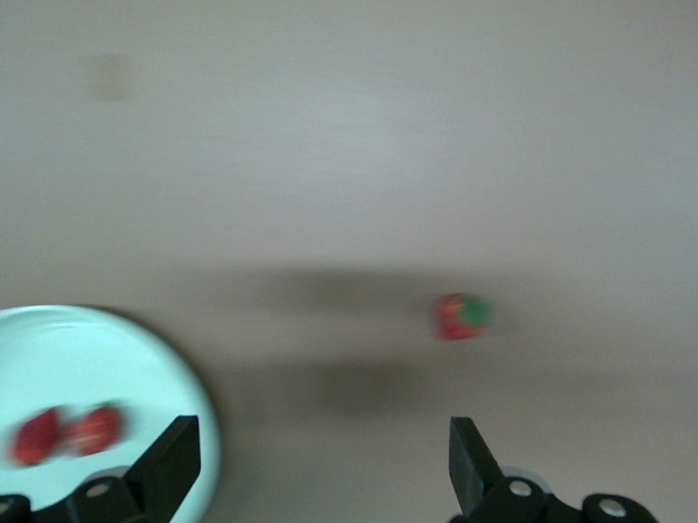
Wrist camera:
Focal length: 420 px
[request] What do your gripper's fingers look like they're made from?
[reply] Black plastic or metal
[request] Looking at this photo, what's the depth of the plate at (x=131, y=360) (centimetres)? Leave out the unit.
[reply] 29.5
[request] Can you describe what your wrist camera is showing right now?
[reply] I see a plain, pale grey surface with a light turquoise plate at the lower left holding two red strawberries. Another strawberry with a green top lies on the surface to the right of the plate. My two black gripper fingers show along the bottom edge, and the picture is a bit blurry.
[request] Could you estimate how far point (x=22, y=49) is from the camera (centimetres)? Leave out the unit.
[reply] 27.0
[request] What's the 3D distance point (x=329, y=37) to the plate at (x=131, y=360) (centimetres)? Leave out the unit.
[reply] 25.7
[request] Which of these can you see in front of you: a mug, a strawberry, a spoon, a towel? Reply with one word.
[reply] Strawberry
